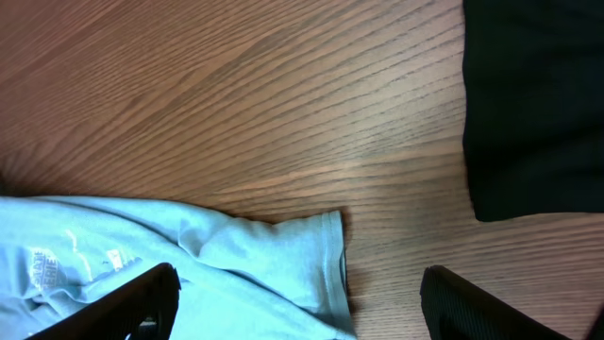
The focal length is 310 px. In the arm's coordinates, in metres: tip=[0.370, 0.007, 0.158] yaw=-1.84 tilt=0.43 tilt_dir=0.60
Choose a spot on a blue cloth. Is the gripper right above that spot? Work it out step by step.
Blue cloth: at (260, 269)
Spot straight below the gripper: (368, 182)
Gap right in the image ≈ -0.085 m
Gap up in the image ≈ -0.078 m
Image right, in the arm's axes = (cos(yaw), sin(yaw)) = (cos(-1.84), sin(-1.84)) = (-0.266, -0.964)
Image up, in the arm's axes = (-sin(yaw), cos(yaw)) = (0.964, -0.266)
Move = gap right · image right + gap up · image up = -0.085 · (-0.266, -0.964) + (-0.078) · (0.964, -0.266) = (-0.053, 0.103) m
Goal = tip + move = (0.370, 0.007) + (-0.053, 0.103) = (0.317, 0.110) m
Length of the move = √((-0.053)² + 0.103²) = 0.116 m
Lined up (within 0.02 m)? 0.116 ≥ 0.02, so no
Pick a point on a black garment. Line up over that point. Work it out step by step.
Black garment: at (533, 57)
Spot straight below the gripper: (368, 182)
Gap right in the image ≈ 0.105 m
Gap up in the image ≈ 0.091 m
Image right, in the arm's axes = (cos(yaw), sin(yaw)) = (cos(-1.84), sin(-1.84)) = (-0.266, -0.964)
Image up, in the arm's axes = (-sin(yaw), cos(yaw)) = (0.964, -0.266)
Move = gap right · image right + gap up · image up = 0.105 · (-0.266, -0.964) + 0.091 · (0.964, -0.266) = (0.060, -0.125) m
Goal = tip + move = (0.370, 0.007) + (0.060, -0.125) = (0.430, -0.118) m
Length of the move = √(0.060² + (-0.125)²) = 0.139 m
Lined up before moving (within 0.02 m)? 0.139 ≥ 0.02, so no
